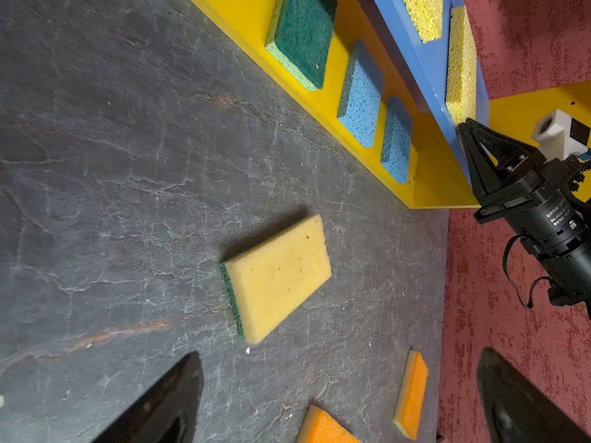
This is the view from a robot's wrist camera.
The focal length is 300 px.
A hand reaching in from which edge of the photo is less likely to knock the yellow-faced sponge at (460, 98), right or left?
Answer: left
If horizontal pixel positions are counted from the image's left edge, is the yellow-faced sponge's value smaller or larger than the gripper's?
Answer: larger
